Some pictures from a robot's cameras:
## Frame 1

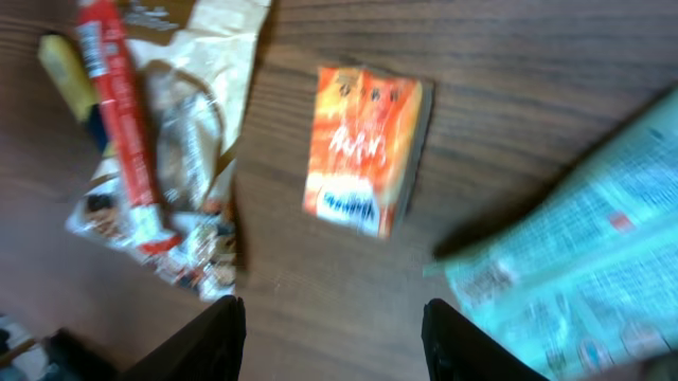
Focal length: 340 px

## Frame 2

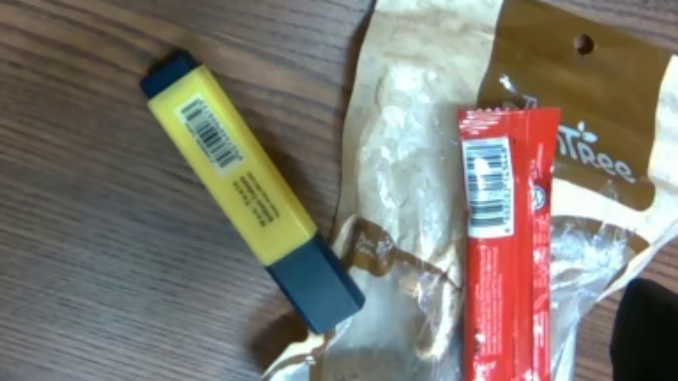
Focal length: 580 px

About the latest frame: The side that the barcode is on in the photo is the right.
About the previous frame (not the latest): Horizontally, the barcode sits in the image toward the left.
